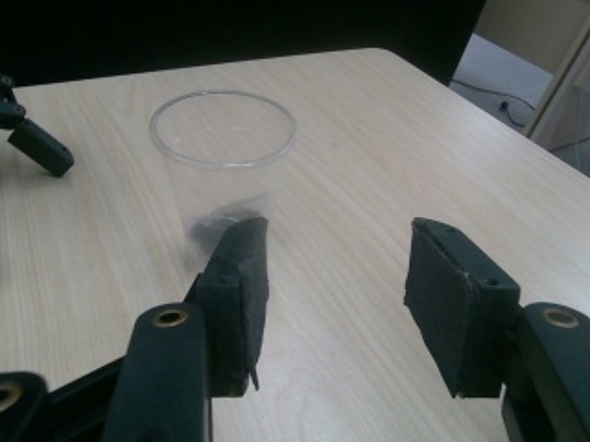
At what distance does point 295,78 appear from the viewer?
0.447 m

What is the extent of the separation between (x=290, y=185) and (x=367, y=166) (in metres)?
0.073

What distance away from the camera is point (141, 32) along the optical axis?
697 mm

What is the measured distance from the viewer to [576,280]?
27.2 centimetres

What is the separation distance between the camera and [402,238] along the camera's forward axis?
0.929 feet

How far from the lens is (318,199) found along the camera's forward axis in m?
0.303

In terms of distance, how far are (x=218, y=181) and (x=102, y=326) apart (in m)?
0.109

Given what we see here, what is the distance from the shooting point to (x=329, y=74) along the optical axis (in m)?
0.463

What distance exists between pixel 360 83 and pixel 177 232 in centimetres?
28.9

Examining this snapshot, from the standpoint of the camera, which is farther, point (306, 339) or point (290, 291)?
point (290, 291)

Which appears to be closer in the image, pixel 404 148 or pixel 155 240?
pixel 155 240

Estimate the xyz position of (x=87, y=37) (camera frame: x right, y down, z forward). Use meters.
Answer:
(-0.340, -0.302, 0.659)

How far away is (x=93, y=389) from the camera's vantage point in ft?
0.201

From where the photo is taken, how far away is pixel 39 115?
0.352 m

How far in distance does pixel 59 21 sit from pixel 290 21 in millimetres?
433

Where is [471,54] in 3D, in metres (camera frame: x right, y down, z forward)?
(0.955, -0.905, 2.143)

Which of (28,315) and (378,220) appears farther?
(378,220)
